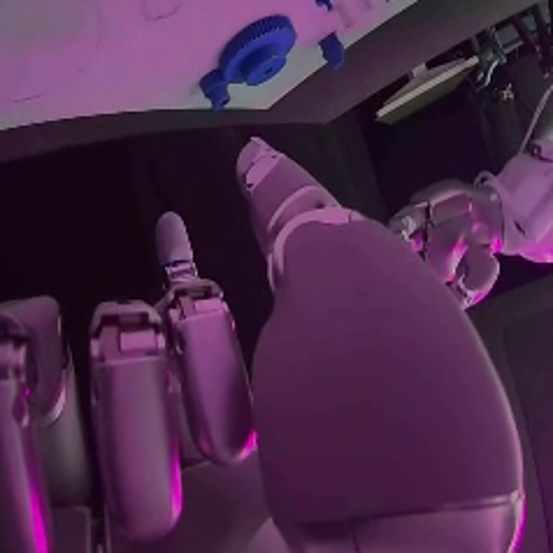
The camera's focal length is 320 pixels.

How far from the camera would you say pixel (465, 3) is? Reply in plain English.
Along the camera's viewing axis, pixel (465, 3) is 32.1 cm out.

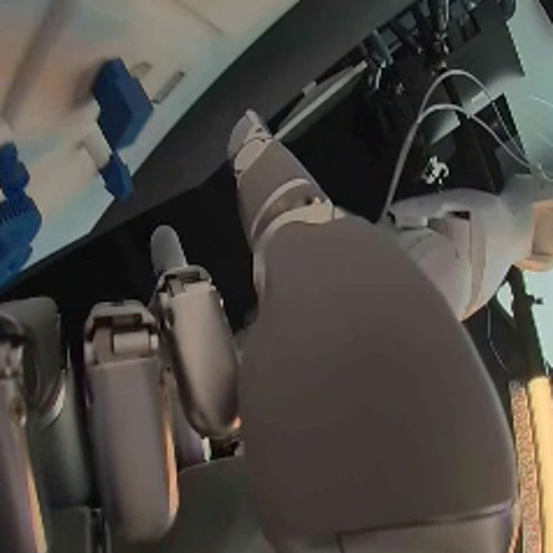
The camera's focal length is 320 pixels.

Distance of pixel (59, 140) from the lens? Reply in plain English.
The distance between the lens and pixel (59, 140) is 13.4 cm.

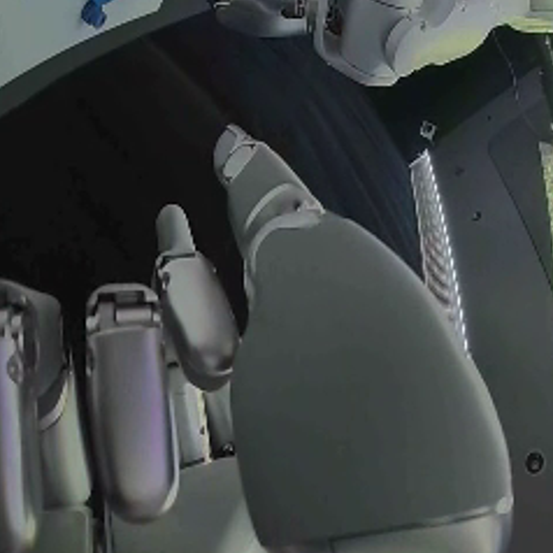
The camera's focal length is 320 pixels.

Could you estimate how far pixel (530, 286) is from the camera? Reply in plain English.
The estimated depth of pixel (530, 286) from the camera is 139.0 cm.

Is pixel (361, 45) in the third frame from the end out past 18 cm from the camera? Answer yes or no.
yes

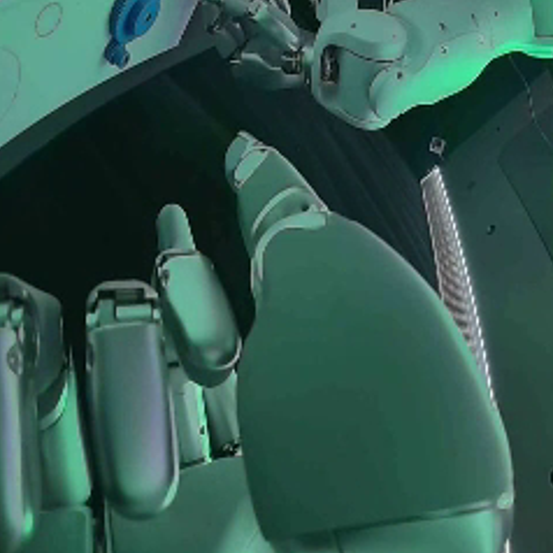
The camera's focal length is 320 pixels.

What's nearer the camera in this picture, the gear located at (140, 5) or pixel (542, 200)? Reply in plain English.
Comparing the gear located at (140, 5) with pixel (542, 200), the nearer to the camera is the gear located at (140, 5).

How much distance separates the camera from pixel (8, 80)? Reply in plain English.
The estimated depth of pixel (8, 80) from the camera is 15.6 cm.

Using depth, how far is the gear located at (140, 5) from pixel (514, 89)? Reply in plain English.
A straight line from the gear located at (140, 5) to pixel (514, 89) would be 329.5 cm long.

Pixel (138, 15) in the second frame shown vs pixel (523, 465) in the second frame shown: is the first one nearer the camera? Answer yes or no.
yes

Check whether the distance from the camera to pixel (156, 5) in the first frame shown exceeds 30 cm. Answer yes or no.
no

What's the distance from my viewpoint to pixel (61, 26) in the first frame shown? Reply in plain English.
Measured from the camera, pixel (61, 26) in the first frame shown is 10.0 cm away.

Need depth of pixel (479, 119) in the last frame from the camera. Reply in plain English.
The range from the camera to pixel (479, 119) in the last frame is 250.1 cm.

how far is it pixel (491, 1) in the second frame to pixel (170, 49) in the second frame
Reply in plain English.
The 3D distance between pixel (491, 1) in the second frame and pixel (170, 49) in the second frame comes to 152.5 cm.

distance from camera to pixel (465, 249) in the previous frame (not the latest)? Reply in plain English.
Measured from the camera, pixel (465, 249) in the previous frame (not the latest) is 188.9 cm away.

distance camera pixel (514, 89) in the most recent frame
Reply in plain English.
The image puts pixel (514, 89) in the most recent frame at a depth of 223.4 cm.

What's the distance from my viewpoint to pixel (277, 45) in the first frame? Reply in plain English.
Along the camera's viewing axis, pixel (277, 45) in the first frame is 20.5 cm out.

